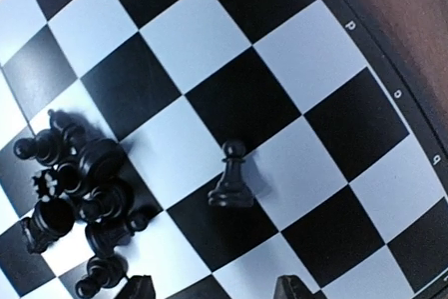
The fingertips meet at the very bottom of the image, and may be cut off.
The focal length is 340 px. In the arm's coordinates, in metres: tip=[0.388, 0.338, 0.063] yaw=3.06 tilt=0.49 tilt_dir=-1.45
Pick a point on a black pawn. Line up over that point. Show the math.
Black pawn: pixel (230, 192)
Where the gripper would land: (222, 258)
Offset right in the image ≈ 0.005 m
Offset up in the image ≈ 0.028 m
Image right, in the arm's axes = (cos(yaw), sin(yaw)) = (cos(3.06), sin(3.06)) = (-0.997, 0.082)
Image up, in the arm's axes = (-sin(yaw), cos(yaw)) = (-0.082, -0.997)
Move = offset right · image right + offset up · image up = 0.005 · (-0.997, 0.082) + 0.028 · (-0.082, -0.997) = (-0.007, -0.028) m
Goal = tip + move = (0.388, 0.338) + (-0.007, -0.028) = (0.381, 0.310) m
Length of the move = √((-0.007)² + (-0.028)²) = 0.029 m
Lined up to begin with (within 0.02 m)? 0.029 ≥ 0.02, so no
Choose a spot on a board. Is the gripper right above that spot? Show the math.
Board: pixel (147, 5)
Where the gripper would land: (222, 258)
Offset right in the image ≈ -0.027 m
Offset up in the image ≈ 0.099 m
Image right, in the arm's axes = (cos(yaw), sin(yaw)) = (cos(3.06), sin(3.06)) = (-0.997, 0.082)
Image up, in the arm's axes = (-sin(yaw), cos(yaw)) = (-0.082, -0.997)
Move = offset right · image right + offset up · image up = -0.027 · (-0.997, 0.082) + 0.099 · (-0.082, -0.997) = (0.019, -0.101) m
Goal = tip + move = (0.388, 0.338) + (0.019, -0.101) = (0.407, 0.237) m
Length of the move = √(0.019² + (-0.101)²) = 0.103 m
Lined up (within 0.02 m)? 0.103 ≥ 0.02, so no
